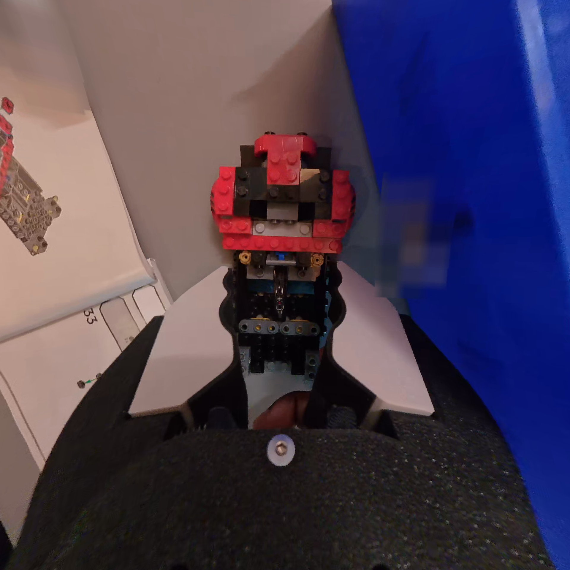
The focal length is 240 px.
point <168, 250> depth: 15 centimetres
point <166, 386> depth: 7 centimetres
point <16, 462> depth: 16 centimetres
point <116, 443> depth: 5 centimetres
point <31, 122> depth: 14 centimetres
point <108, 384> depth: 7 centimetres
